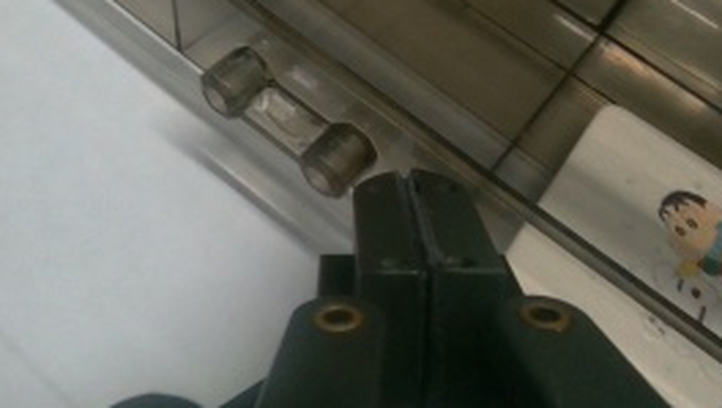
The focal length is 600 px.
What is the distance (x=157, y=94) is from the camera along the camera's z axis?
13.1 centimetres

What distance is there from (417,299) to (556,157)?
2.99 inches

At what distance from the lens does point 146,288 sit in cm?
11.1

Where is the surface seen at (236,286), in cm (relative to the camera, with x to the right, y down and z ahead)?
(-2.4, 1.6, 11.4)

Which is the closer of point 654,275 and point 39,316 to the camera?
point 39,316

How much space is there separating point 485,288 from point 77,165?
0.290ft

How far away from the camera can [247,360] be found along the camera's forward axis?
10.8 centimetres

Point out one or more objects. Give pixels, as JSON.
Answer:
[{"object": "lowest drawer", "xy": [428, 53]}, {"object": "clear bar handle", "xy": [285, 116]}]

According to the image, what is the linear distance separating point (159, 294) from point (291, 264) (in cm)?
2.5

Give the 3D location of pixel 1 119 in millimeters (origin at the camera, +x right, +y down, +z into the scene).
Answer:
(-75, -18, 122)

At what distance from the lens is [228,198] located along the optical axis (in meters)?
0.123

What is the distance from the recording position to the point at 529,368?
60mm

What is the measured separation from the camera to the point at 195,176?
12.4 centimetres

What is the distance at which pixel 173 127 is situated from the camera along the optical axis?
128mm

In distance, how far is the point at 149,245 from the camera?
0.378ft

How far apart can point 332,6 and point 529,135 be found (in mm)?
59

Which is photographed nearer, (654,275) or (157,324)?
(157,324)

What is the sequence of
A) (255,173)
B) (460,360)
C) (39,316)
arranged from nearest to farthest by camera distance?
(460,360) → (39,316) → (255,173)
